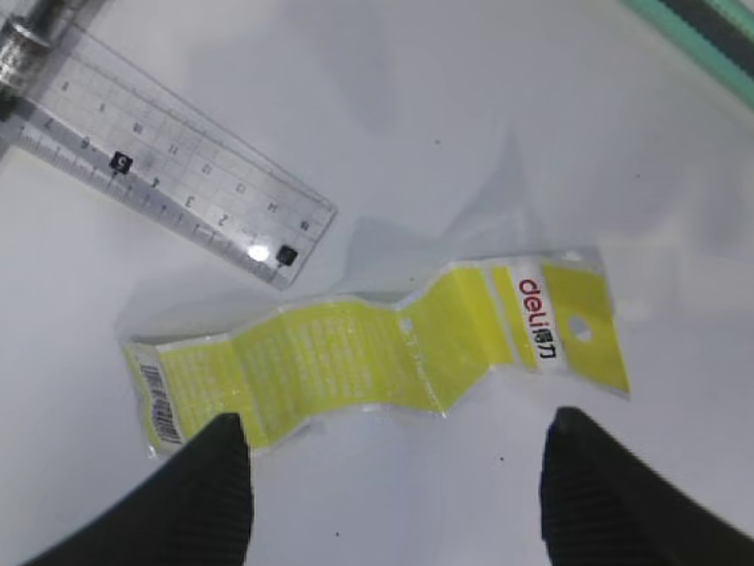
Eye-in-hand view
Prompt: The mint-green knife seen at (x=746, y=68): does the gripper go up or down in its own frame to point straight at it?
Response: up

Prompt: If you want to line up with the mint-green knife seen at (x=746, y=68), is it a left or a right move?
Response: right

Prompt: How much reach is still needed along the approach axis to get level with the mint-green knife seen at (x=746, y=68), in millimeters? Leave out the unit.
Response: 71

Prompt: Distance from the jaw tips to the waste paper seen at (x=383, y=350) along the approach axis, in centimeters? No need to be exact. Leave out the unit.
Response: 6

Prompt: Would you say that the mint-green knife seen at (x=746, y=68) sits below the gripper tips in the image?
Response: no

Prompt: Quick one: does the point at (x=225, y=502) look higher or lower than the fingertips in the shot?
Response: lower

